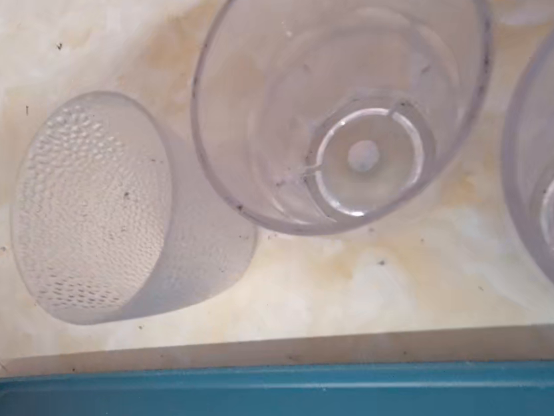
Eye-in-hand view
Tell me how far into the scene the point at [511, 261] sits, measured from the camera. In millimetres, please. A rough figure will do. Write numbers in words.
one hundred ninety-six millimetres
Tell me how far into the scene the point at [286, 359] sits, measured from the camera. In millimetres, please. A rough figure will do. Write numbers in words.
two hundred sixteen millimetres
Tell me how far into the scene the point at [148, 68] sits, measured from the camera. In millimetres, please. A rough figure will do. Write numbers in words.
two hundred seventy-five millimetres
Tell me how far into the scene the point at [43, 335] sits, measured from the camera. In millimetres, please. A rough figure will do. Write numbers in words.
two hundred seventy millimetres
